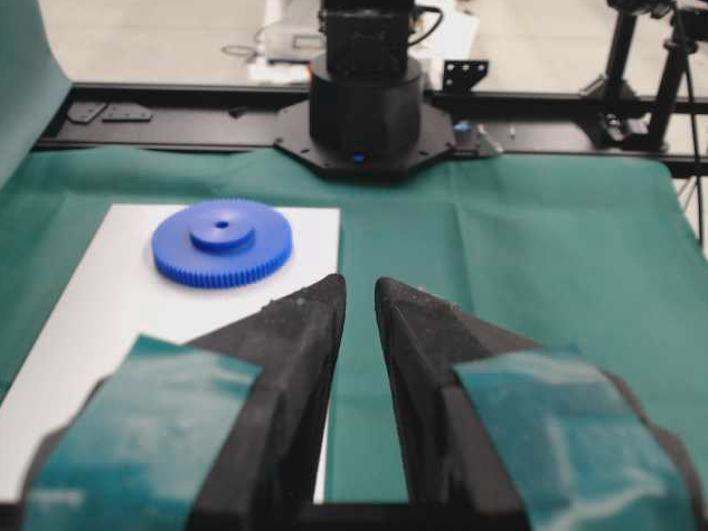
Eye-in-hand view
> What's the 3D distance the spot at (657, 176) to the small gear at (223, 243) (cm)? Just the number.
39.5
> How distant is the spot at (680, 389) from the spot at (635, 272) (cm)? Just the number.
12.1
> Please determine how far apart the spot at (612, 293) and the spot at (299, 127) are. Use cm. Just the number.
31.8
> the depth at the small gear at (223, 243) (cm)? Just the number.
48.0
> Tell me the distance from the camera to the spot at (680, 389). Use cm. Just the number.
41.7
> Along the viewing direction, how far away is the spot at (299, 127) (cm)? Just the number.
65.8
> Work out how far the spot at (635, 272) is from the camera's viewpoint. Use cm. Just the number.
51.6
